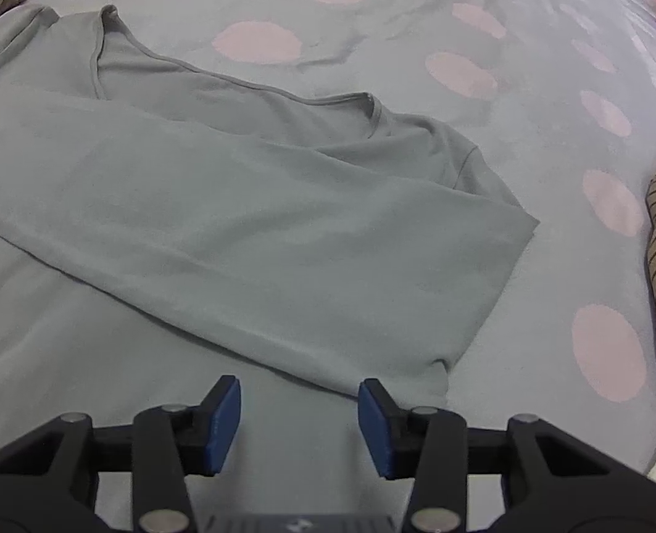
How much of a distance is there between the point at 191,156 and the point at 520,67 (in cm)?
35.2

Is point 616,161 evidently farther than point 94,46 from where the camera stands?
Yes

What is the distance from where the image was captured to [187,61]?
0.321 m

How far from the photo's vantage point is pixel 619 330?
269mm

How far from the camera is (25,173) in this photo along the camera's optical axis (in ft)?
0.747

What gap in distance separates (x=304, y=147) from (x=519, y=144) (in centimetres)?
18.2

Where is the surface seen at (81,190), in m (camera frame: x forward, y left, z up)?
(0.231, 0.137, 0.043)

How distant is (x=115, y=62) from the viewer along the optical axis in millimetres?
297

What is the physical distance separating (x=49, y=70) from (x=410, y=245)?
29.4 cm

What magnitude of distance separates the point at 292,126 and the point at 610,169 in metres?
0.290

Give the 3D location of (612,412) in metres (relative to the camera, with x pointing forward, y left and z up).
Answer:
(0.235, -0.175, -0.087)

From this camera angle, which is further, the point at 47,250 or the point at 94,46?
the point at 94,46

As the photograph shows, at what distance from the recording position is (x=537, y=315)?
0.261 m

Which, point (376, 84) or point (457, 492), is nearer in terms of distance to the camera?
point (457, 492)

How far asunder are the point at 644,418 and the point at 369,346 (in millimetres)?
196

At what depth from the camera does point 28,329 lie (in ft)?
0.634

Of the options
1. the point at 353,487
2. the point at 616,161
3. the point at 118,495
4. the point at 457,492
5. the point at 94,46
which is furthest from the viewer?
the point at 616,161

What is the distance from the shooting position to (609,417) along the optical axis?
23.3 centimetres

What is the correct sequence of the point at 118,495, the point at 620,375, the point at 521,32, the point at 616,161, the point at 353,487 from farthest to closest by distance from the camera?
the point at 521,32 > the point at 616,161 > the point at 620,375 > the point at 353,487 > the point at 118,495

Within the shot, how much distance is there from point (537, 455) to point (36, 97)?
0.350 metres

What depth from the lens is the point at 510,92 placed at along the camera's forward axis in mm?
389

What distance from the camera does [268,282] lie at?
235 millimetres

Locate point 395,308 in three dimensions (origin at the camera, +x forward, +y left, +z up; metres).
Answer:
(0.239, -0.035, -0.022)
